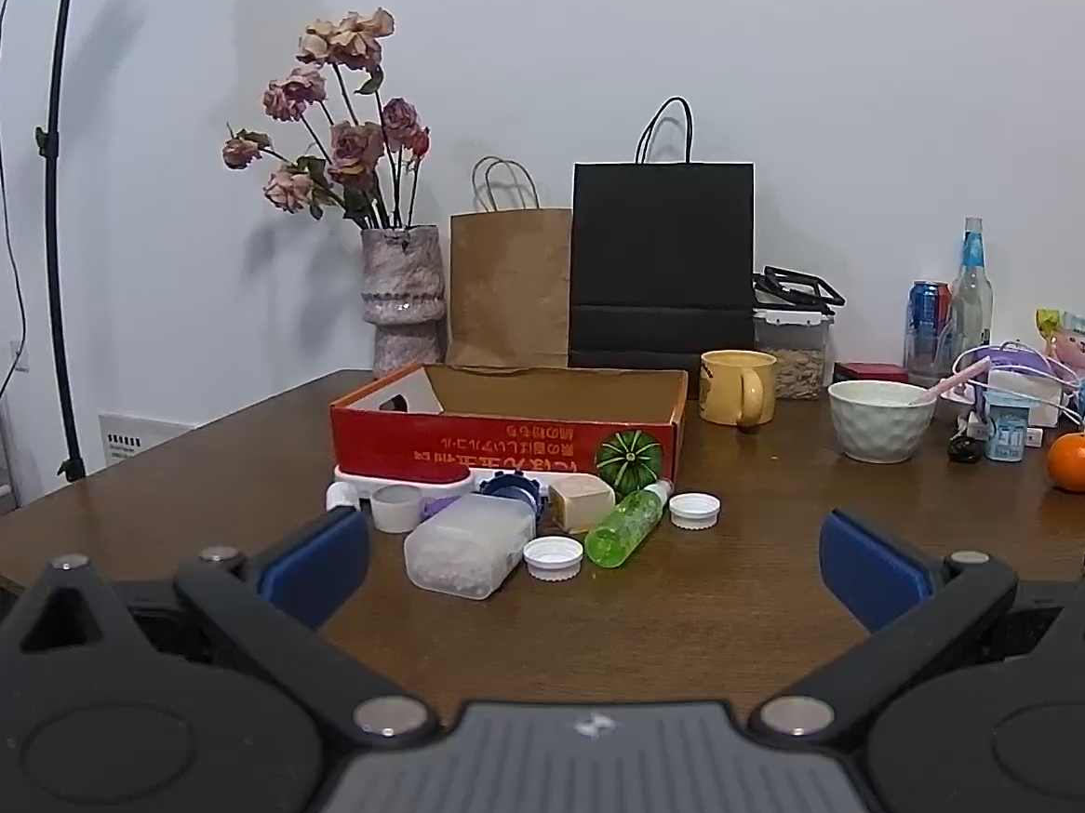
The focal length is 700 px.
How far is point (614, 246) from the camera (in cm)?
96.0
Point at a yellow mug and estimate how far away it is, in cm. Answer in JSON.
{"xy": [736, 387], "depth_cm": 81.6}
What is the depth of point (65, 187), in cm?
128.2
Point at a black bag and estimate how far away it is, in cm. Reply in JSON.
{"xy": [661, 263], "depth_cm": 94.7}
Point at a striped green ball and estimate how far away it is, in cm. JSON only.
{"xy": [628, 462], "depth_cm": 59.7}
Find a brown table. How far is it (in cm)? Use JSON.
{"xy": [782, 598], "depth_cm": 42.9}
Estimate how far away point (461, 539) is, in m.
0.437
